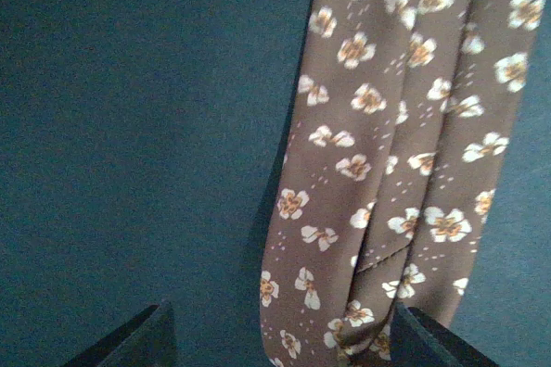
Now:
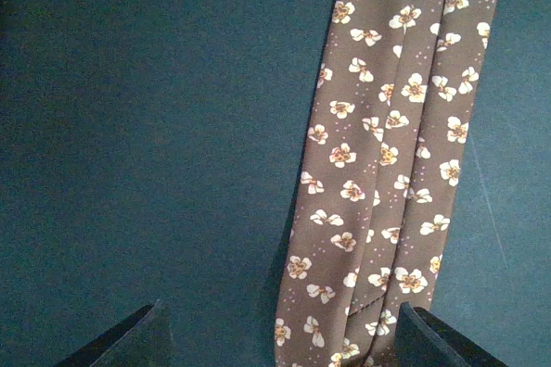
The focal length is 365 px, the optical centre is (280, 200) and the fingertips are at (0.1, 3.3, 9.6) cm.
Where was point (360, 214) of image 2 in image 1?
[377, 130]
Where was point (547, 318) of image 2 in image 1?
out of view
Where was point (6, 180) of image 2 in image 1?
out of view
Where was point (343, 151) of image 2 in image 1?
[357, 45]
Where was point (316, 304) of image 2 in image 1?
[313, 252]
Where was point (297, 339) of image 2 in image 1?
[286, 298]
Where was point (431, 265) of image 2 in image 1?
[478, 204]
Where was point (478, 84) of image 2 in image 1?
out of view
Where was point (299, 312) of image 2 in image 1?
[290, 263]
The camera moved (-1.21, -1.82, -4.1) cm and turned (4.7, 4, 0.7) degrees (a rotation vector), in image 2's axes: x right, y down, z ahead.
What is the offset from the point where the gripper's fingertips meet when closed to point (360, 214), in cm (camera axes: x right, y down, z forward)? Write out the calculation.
Same point in image 1: (377, 130)
Lens distortion: small
With the camera's turn undone = (377, 130) rotated by (-4.7, -4, -0.7) degrees = (349, 160)
Disparity in y = 160 − 214 = -54 px
Pixels from centre = 160 − 200 = -40 px
Depth = (focal length × move down − pixels from centre × move ahead) / disparity = (365 × (-1.82) − (-40) × (-4.1)) / (-54) = (-664.3 − 164) / (-54) = -828.3 / (-54) = 15.3 cm
Right of the camera = (x − centre x) × depth / focal length = (360 − 280) × 15.3 / 365 = 3.4 cm
Down from the camera = (y − centre y) × depth / focal length = (214 − 200) × 15.3 / 365 = 0.6 cm
Offset = (right, down, depth) − fingertips = (3.4, 0.6, 15.3) − (0.1, 3.3, 9.6) = (3.3, -2.7, 5.7) cm
Would closing now pinch that exact spot? no
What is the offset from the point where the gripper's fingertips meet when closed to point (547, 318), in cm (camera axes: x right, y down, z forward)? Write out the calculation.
Same point in image 1: out of view, so can't triangulate
Depth by eye ≈ 16.6 cm
Right of the camera ≈ 12.3 cm
Down from the camera ≈ 5.5 cm
Offset = (right, down, depth) − fingertips = (12.3, 5.5, 16.6) − (0.1, 3.3, 9.6) = (12.2, 2.2, 7.0) cm
Would closing now pinch that exact spot? no
